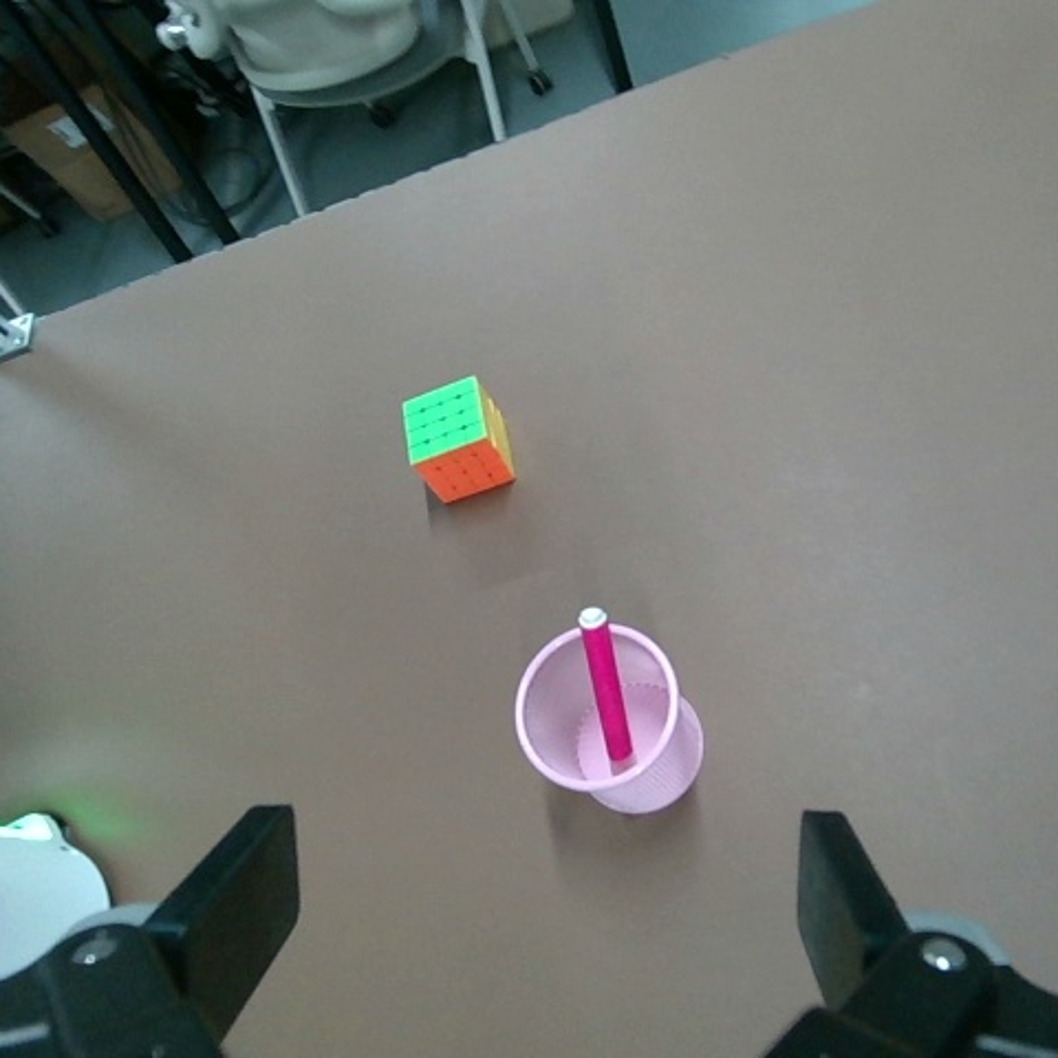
true distance the pink marker at (600, 651) to the colourful cube at (457, 441)	22.5 cm
the colourful cube - width	7.3 cm
lens-to-pink marker distance	46.2 cm
